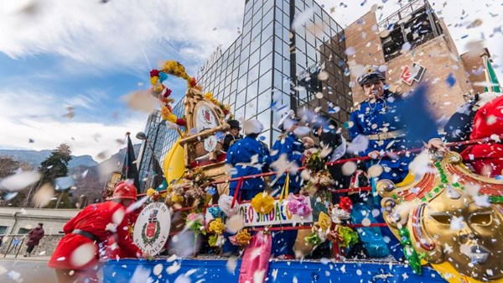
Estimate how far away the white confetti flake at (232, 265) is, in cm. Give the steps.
Edges: (233, 256), (229, 272)
Real span ≈ 17.3 cm
Span in pixels = √((233 − 229)² + (272 − 256)²) = 16 px
Focal length ≈ 260 px
Distance from the camera = focal length × real span / span in pixels = 260 × 17.3 / 16 = 281.1 cm
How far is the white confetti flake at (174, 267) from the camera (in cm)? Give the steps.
Edges: (167, 273), (180, 263)
Real span ≈ 20.6 cm
Span in pixels = √((180 − 167)² + (273 − 263)²) = 16 px
Distance from the camera = focal length × real span / span in pixels = 260 × 20.6 / 16 = 334.8 cm
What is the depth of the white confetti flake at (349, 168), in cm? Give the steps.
Edges: (341, 168), (356, 168)
Real span ≈ 19.4 cm
Span in pixels = 356 − 341 = 15 px
Distance from the camera = focal length × real span / span in pixels = 260 × 19.4 / 15 = 336.3 cm
